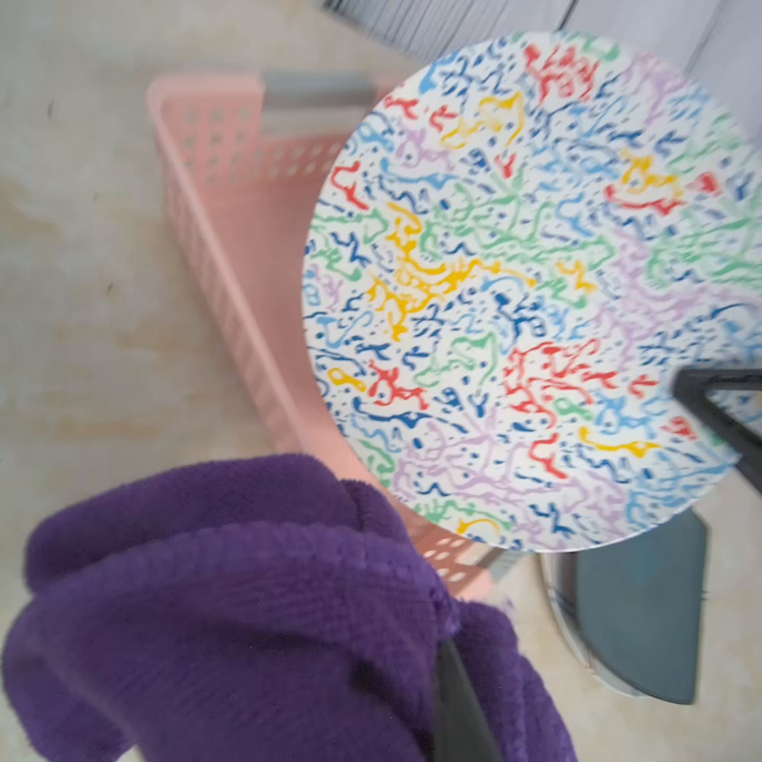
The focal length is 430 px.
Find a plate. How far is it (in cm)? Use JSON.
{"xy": [548, 247], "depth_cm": 22.0}
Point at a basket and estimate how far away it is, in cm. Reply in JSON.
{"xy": [244, 176], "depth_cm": 28.0}
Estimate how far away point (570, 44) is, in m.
0.20
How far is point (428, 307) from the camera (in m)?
0.22
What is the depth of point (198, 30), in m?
0.31
